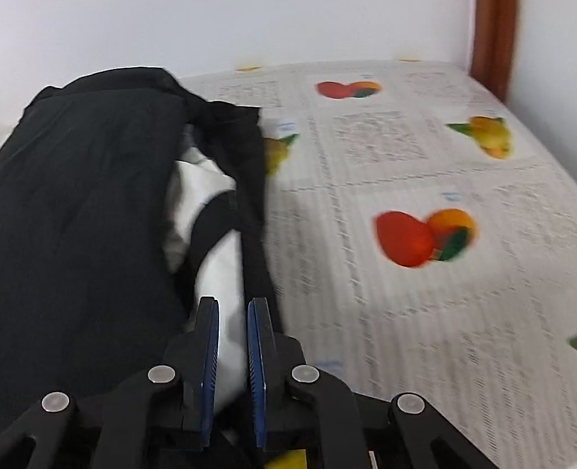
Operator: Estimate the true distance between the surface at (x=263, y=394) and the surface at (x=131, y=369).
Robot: Around 7.3 cm.
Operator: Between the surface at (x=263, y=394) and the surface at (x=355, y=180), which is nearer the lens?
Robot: It's the surface at (x=263, y=394).
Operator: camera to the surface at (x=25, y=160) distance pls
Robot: The surface at (x=25, y=160) sits about 22.3 cm away.
